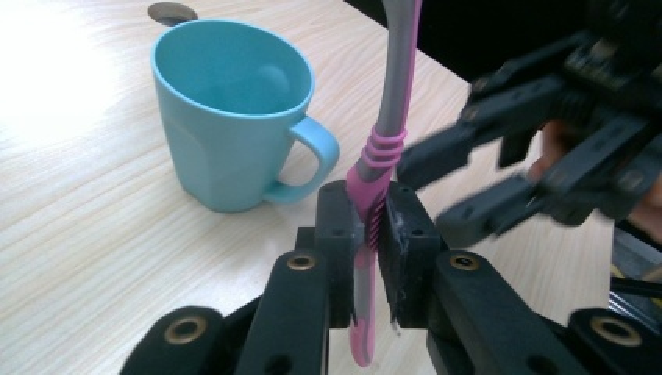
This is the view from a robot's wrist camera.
> please estimate depth for pixel (489,114)
16.0 centimetres.
> Camera-to-pixel (419,297) range?
7.6 centimetres.
> Depth-wise, pixel (342,124) or pixel (291,28): which comes first?
Pixel (342,124).
> Compare pixel (44,260) with pixel (631,111): which one is closer to the camera?
Pixel (631,111).
> Depth of pixel (211,264) from the viewer?
22.0 centimetres.
> Distance of pixel (44,260) relative to pixel (419,297)?
21.9 centimetres.
> distance pixel (342,124) and pixel (211,264)
18.9 centimetres.
